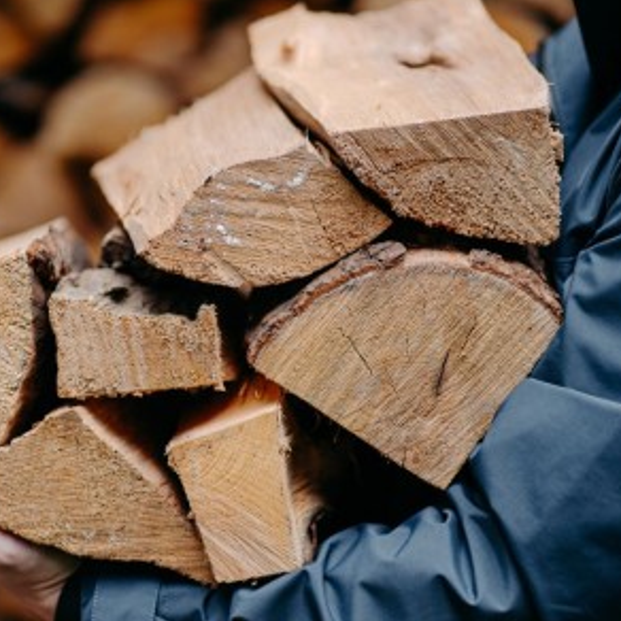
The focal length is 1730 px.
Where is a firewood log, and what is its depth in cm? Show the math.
Pixel: (411, 347)
Endpoints: (252, 364), (554, 332)
Size in the image = sqrt((554 - 252)^2 + (364 - 332)^2) = 304 px
Real size: about 16.6 cm
Distance = focal length * real size / size in the image = 1730 * 16.6 / 304 = 94.5 cm
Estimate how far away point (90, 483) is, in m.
1.007
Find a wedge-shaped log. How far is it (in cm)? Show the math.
Pixel: (424, 111)
Endpoints: (275, 15), (558, 196)
Size in the image = sqrt((558 - 275)^2 + (196 - 15)^2) = 336 px
Real size: about 18.4 cm
Distance = focal length * real size / size in the image = 1730 * 18.4 / 336 = 94.7 cm
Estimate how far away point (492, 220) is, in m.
0.940
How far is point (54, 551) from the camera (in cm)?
105.0
